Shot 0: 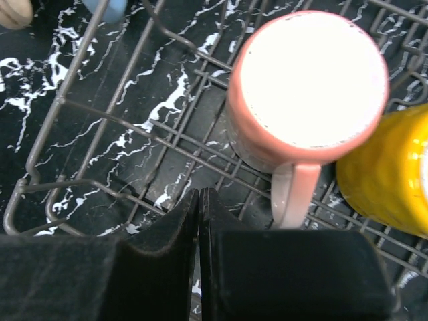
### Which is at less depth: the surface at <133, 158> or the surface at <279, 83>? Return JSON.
{"result": "surface at <279, 83>"}

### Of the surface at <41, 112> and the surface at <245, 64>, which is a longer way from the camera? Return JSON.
{"result": "surface at <41, 112>"}

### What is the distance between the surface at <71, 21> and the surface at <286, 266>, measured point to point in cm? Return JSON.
{"result_cm": 29.5}

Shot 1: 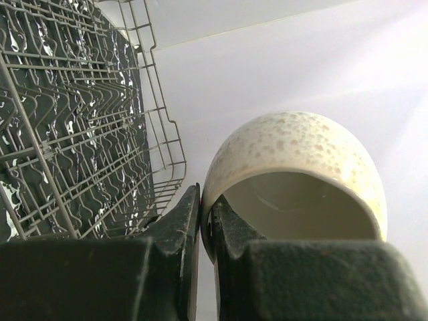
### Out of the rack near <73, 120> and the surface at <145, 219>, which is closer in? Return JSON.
{"result": "rack near <73, 120>"}

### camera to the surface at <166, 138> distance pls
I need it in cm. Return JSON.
{"result_cm": 70.1}

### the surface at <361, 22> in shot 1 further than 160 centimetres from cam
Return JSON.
{"result": false}

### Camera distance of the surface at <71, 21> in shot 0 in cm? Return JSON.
{"result_cm": 24.5}

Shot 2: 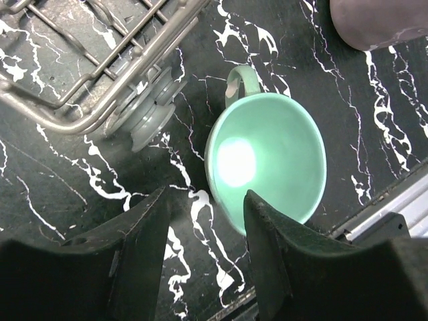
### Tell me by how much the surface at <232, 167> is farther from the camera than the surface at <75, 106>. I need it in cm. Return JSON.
{"result_cm": 3.7}

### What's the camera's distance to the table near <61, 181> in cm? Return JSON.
{"result_cm": 18.4}

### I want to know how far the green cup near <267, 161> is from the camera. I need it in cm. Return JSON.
{"result_cm": 21.2}

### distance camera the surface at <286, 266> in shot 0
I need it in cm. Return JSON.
{"result_cm": 3.2}

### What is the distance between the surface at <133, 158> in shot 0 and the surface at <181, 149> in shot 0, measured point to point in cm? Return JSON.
{"result_cm": 4.7}

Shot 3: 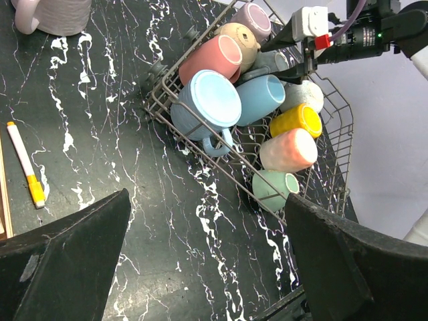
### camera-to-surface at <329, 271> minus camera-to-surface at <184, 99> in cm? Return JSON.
{"result_cm": -31.8}

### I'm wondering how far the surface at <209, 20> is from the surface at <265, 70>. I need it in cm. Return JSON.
{"result_cm": 20.9}

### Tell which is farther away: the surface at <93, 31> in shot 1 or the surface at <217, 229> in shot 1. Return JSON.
{"result": "surface at <93, 31> in shot 1"}

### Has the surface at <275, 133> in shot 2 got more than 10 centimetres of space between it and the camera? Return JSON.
{"result": true}

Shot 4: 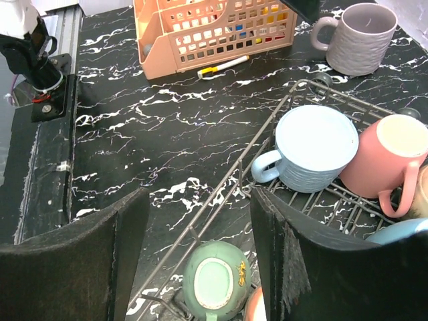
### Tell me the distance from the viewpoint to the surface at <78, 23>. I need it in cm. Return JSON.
{"result_cm": 69.9}

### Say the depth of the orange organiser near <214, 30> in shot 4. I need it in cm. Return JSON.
{"result_cm": 49.6}

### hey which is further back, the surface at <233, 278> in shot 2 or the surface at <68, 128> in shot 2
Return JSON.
{"result": "surface at <233, 278> in shot 2"}

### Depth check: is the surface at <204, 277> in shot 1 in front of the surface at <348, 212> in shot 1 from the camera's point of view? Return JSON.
{"result": false}

